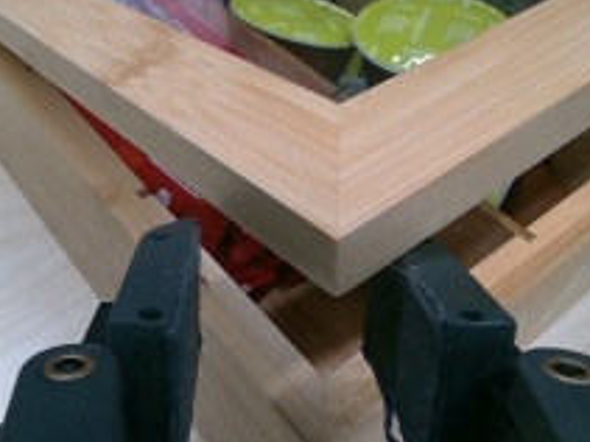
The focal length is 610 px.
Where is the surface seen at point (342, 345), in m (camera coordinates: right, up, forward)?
(0.016, -0.043, 0.212)

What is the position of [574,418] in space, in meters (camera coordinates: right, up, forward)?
(0.027, -0.020, 0.062)

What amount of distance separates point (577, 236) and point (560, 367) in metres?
0.101

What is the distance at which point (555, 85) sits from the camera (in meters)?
0.105

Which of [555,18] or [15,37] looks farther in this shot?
[15,37]

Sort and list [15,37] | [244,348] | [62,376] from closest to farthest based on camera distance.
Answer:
1. [62,376]
2. [244,348]
3. [15,37]

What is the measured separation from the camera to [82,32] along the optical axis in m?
0.154

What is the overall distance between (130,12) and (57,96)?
0.040 m

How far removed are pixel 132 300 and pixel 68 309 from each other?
0.509 feet

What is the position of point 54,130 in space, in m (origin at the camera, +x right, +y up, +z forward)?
(-0.071, 0.027, 0.173)

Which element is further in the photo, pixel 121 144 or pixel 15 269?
pixel 15 269

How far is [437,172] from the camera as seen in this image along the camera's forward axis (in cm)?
8.6

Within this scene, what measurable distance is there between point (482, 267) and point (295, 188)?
0.081 meters

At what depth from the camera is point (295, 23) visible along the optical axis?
0.714 ft

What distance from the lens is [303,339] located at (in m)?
0.211

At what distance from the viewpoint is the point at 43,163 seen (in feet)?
0.642

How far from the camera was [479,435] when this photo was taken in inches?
2.99

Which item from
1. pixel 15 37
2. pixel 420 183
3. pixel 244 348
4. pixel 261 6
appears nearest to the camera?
pixel 420 183

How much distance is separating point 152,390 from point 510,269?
10.5 cm

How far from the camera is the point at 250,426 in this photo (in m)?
0.143

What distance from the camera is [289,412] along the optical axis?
0.401ft

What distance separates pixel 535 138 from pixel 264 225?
1.83 inches

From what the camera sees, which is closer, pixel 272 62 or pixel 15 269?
pixel 272 62
